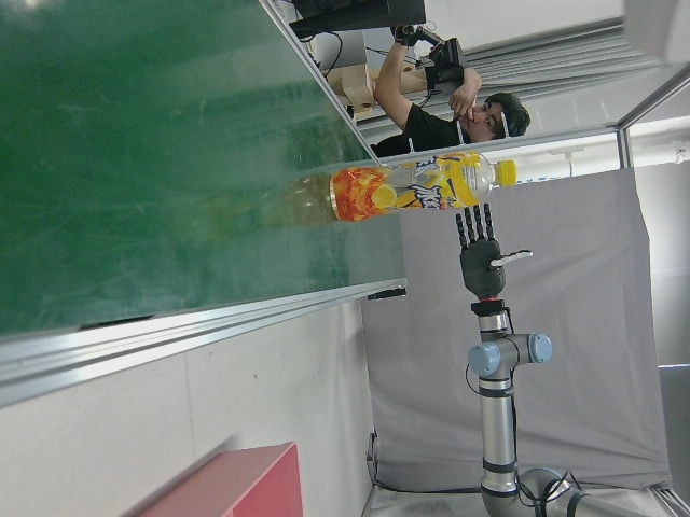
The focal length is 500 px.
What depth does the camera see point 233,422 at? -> 0.72 m.
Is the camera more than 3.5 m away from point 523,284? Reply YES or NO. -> NO.
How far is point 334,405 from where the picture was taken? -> 1.26 m.
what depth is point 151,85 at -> 0.24 m.
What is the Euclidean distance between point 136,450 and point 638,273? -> 1.54 m.
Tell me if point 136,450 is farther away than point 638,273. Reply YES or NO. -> NO.
